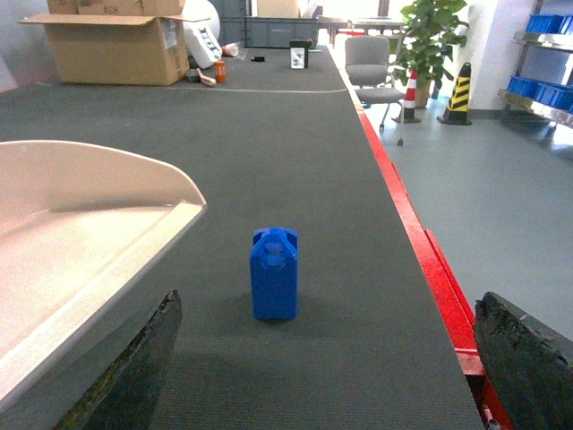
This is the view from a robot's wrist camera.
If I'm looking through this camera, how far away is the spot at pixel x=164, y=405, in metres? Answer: 0.294 metres.
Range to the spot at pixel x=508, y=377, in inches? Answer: 3.4 inches.
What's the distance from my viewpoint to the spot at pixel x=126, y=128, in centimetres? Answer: 97.2 centimetres.
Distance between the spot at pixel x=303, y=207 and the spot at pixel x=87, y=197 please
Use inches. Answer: 13.3 inches.
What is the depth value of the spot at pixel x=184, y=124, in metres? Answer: 1.011 metres.
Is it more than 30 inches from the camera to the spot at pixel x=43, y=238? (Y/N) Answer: N.
